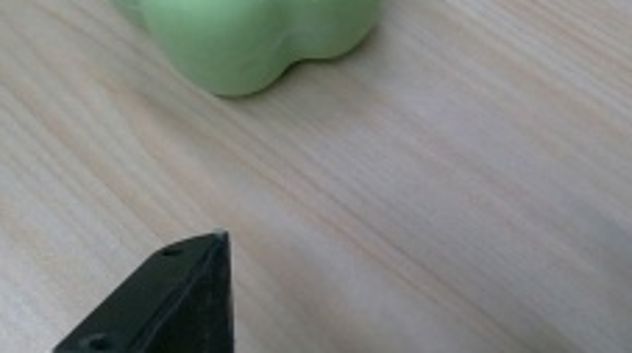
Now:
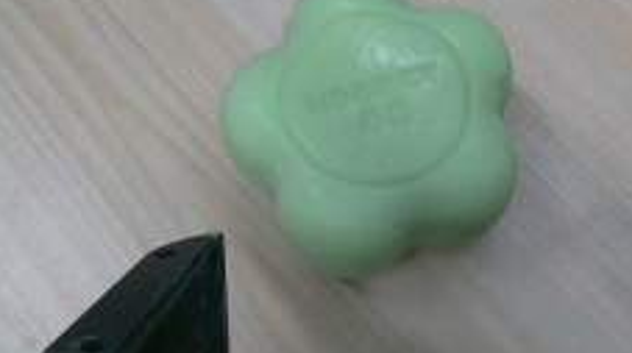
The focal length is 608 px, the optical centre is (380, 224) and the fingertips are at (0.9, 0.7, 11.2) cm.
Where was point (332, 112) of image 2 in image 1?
out of view
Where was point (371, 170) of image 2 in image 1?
out of view
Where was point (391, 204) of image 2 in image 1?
out of view
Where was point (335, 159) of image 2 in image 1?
out of view
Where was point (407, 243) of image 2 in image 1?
[279, 26]
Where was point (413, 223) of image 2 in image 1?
out of view
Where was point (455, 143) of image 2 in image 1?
out of view
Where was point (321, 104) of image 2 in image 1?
out of view
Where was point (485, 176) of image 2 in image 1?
out of view
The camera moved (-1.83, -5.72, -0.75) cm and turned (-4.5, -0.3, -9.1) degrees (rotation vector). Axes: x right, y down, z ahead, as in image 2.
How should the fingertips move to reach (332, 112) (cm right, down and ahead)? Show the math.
Same point in image 1: out of view, so can't triangulate
Depth ≈ 12.0 cm
Right of the camera = (x − centre x) × depth ÷ focal length = (332 − 380) × 12.0 ÷ 608 = -0.9 cm
Down from the camera = (y − centre y) × depth ÷ focal length = (112 − 224) × 12.0 ÷ 608 = -2.2 cm
From the fingertips = (right, down, depth) − fingertips = (-0.9, -2.2, 12.0) − (0.9, 0.7, 11.2) = (-1.8, -2.9, 0.8) cm
Between the fingers? no
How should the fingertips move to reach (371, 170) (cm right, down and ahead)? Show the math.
Same point in image 1: out of view, so can't triangulate
Depth ≈ 11.8 cm
Right of the camera = (x − centre x) × depth ÷ focal length = (371 − 380) × 11.8 ÷ 608 = -0.2 cm
Down from the camera = (y − centre y) × depth ÷ focal length = (170 − 224) × 11.8 ÷ 608 = -1.0 cm
From the fingertips = (right, down, depth) − fingertips = (-0.2, -1.0, 11.8) − (0.9, 0.7, 11.2) = (-1.1, -1.7, 0.6) cm
Between the fingers? maybe
